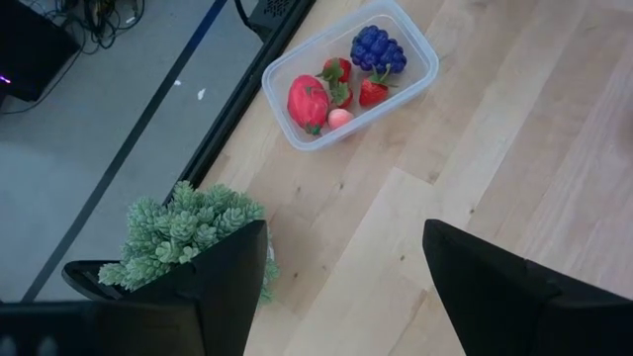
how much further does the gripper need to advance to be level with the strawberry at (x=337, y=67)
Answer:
29.1 centimeters forward.
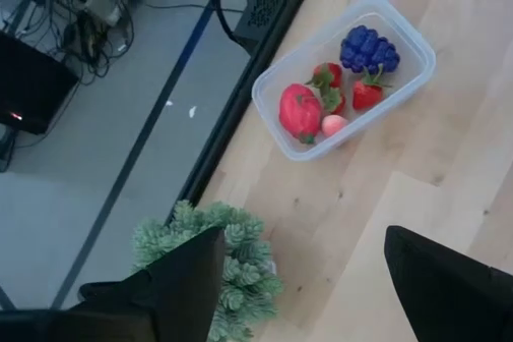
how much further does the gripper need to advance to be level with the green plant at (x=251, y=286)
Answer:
14.4 centimeters forward.
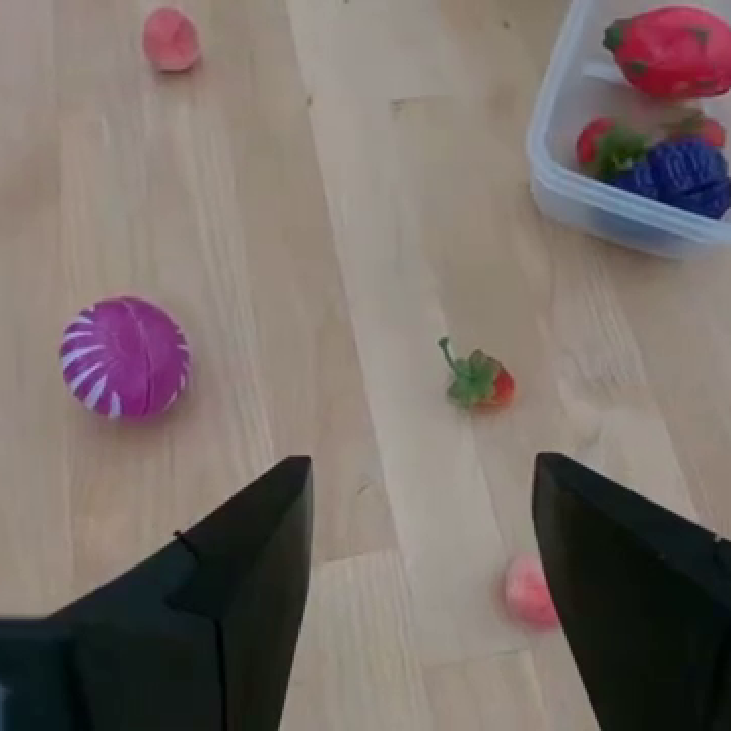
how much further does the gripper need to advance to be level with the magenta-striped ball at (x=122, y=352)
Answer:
16.5 centimeters forward.
